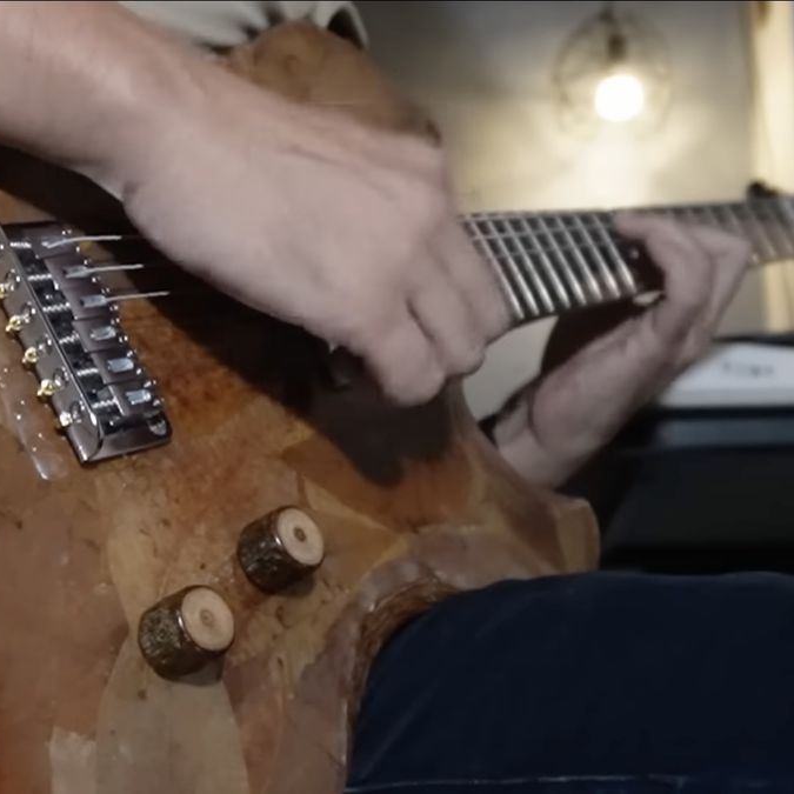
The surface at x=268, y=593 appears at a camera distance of 0.756 meters.
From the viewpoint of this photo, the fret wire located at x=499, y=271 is 0.945 meters away.
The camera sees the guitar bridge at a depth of 0.751 meters.
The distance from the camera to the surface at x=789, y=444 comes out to 1.048 meters.
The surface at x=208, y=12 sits 0.912 meters from the camera.
